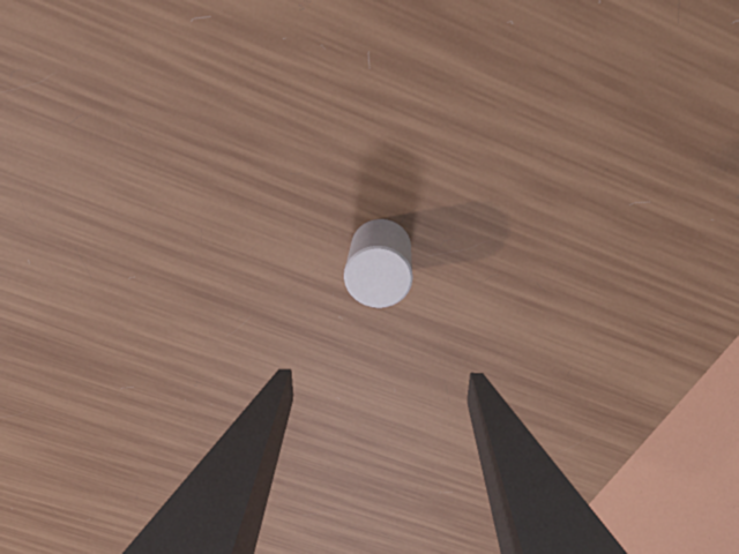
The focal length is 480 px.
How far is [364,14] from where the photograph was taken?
198 millimetres

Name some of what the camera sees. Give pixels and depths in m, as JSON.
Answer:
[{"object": "cylinder", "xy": [379, 264], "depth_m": 0.207}]

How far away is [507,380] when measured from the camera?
0.274 meters

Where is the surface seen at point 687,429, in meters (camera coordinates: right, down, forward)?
(0.721, 0.347, 1.086)

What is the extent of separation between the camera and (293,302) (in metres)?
0.260

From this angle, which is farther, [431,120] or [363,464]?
[363,464]

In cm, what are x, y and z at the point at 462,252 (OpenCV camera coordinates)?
(4.7, -1.3, 24.1)

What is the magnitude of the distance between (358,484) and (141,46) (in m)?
0.277

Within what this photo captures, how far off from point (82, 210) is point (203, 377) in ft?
0.372

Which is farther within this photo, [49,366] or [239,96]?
[49,366]

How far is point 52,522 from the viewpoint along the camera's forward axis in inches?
13.90

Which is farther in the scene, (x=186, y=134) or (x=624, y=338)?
(x=624, y=338)

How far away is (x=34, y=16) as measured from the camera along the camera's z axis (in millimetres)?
205

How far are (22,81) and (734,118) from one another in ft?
1.038

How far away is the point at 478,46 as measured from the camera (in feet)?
0.658

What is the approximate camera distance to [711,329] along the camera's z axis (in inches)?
9.93

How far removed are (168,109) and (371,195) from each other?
3.98 inches

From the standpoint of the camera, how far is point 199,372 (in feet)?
0.933
